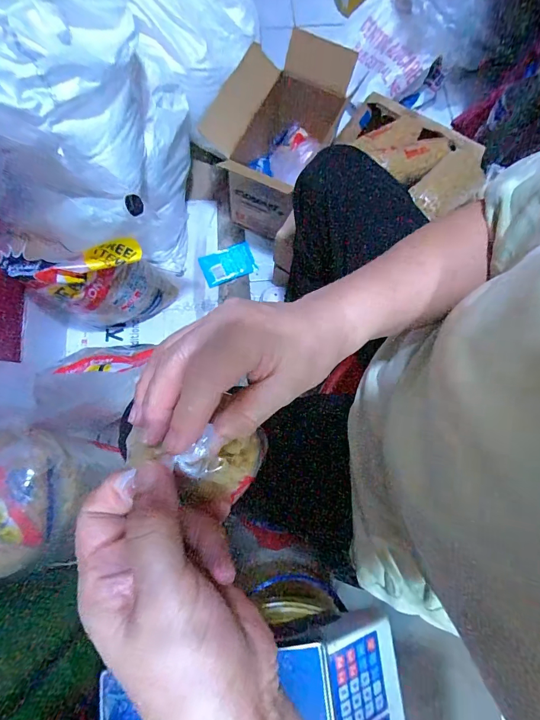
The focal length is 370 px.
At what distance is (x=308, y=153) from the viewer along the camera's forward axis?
738 mm

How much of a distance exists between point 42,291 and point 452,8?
106.2 centimetres

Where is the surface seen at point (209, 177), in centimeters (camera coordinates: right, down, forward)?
(-16.0, -48.6, 99.2)

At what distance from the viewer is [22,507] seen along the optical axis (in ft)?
1.412

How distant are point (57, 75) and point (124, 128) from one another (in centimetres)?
11.6

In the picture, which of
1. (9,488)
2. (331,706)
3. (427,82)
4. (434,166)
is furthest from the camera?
(427,82)

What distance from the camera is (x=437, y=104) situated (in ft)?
3.336

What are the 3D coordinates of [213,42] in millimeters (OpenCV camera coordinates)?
(-114, -638, 750)

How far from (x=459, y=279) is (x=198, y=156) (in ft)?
2.873

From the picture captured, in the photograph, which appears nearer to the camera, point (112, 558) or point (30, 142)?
point (112, 558)

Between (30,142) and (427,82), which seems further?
(427,82)

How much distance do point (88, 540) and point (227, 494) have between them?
0.234 ft

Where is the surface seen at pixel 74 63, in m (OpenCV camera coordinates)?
(-0.257, -0.390, 0.489)

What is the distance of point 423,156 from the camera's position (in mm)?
717

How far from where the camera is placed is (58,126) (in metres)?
0.521

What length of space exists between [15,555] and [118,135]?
1.995 feet

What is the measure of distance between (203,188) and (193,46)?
31.5cm

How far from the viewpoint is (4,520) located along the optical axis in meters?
0.423

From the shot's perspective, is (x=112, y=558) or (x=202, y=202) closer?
(x=112, y=558)

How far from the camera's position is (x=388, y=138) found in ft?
2.400

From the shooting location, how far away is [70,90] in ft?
1.654

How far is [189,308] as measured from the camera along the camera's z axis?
86.8 centimetres

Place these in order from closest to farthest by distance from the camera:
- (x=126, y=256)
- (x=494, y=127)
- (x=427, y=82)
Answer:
(x=126, y=256)
(x=494, y=127)
(x=427, y=82)
